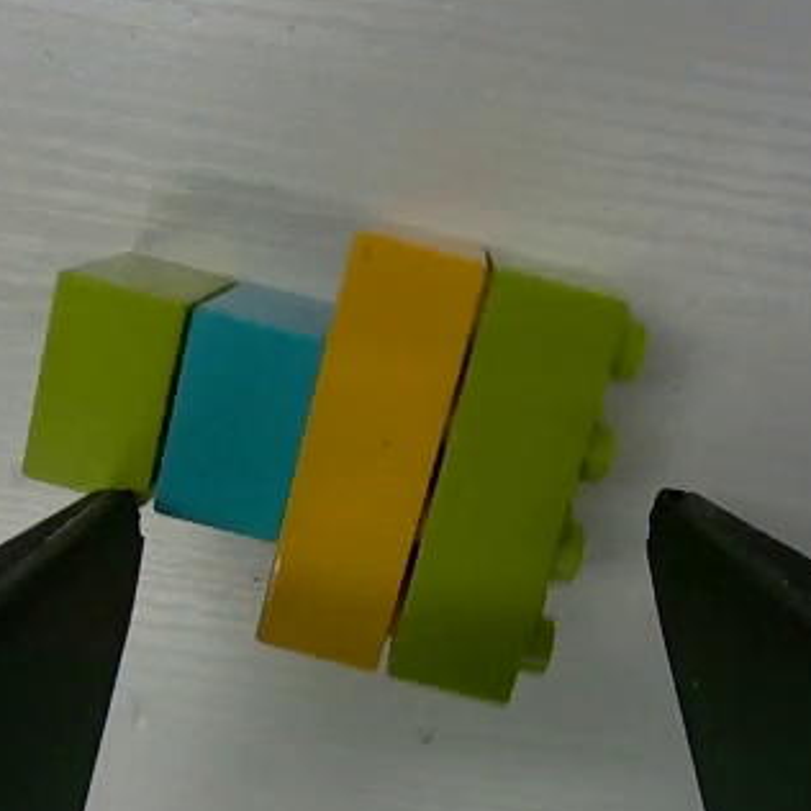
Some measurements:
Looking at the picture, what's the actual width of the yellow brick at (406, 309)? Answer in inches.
0.7 in
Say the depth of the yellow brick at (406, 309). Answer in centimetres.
14.0 cm
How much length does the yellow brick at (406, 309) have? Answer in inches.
2.4 in
